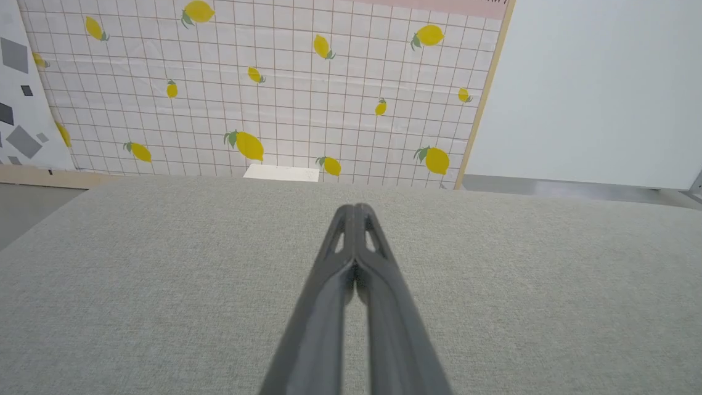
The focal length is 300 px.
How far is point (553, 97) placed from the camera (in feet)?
3.400

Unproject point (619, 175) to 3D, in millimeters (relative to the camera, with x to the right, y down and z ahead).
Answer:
(1098, -89, 1219)

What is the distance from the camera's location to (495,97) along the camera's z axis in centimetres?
102.3

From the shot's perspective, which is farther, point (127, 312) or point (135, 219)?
point (135, 219)

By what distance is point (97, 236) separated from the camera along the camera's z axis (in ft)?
1.001

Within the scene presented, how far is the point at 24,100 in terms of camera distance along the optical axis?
2.654ft

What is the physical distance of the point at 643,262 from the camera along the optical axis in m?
0.343

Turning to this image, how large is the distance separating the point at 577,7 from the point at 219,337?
4.080 feet

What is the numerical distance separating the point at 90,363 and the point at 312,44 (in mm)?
788

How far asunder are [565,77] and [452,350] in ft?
3.724

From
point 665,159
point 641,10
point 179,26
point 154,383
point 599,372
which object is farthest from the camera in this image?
point 665,159

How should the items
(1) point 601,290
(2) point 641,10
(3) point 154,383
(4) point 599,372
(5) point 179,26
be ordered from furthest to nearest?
(2) point 641,10, (5) point 179,26, (1) point 601,290, (4) point 599,372, (3) point 154,383

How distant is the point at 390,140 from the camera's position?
3.049 feet

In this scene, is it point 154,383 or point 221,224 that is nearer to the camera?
point 154,383

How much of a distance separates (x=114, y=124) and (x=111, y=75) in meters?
0.150

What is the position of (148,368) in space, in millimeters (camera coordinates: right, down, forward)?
(-138, 117, 197)

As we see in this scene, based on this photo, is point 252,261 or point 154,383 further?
point 252,261

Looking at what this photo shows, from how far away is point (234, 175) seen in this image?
97.3 centimetres

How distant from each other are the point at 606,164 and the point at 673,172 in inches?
13.15

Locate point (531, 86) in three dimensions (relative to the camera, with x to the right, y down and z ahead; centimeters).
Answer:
(61.3, -37.9, 101.5)

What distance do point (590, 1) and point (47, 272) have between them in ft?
4.470

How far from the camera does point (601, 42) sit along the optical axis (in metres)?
0.947

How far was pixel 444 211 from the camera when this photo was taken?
1.335ft
